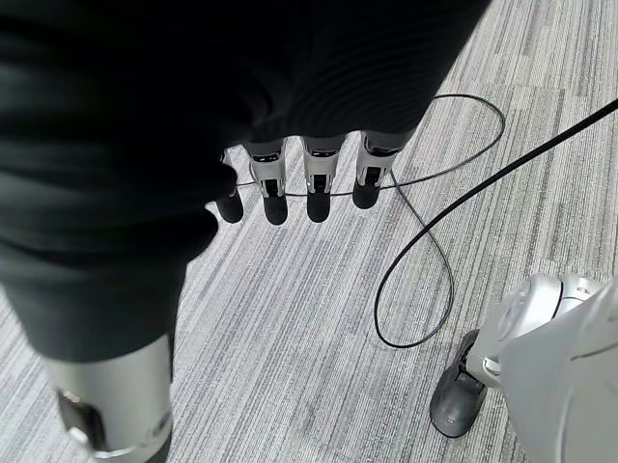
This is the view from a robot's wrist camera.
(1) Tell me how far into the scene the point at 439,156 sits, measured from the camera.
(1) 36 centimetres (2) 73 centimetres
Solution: (2) 73 centimetres
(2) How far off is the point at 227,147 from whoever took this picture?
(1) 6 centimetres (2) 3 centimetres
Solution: (1) 6 centimetres
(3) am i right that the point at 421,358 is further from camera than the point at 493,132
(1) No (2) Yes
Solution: (1) No
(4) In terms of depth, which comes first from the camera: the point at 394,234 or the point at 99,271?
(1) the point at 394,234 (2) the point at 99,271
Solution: (2) the point at 99,271
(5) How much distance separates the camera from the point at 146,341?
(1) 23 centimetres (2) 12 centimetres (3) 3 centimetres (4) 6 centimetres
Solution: (4) 6 centimetres
